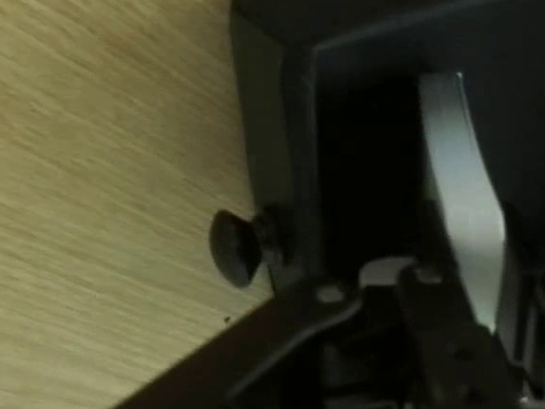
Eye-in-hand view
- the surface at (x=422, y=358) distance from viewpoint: 0.10 metres
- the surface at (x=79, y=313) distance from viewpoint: 0.25 metres
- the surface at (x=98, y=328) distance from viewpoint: 0.25 metres
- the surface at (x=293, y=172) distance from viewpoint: 0.16 metres
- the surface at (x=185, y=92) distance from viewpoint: 0.22 metres
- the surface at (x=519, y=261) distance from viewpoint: 0.14 metres
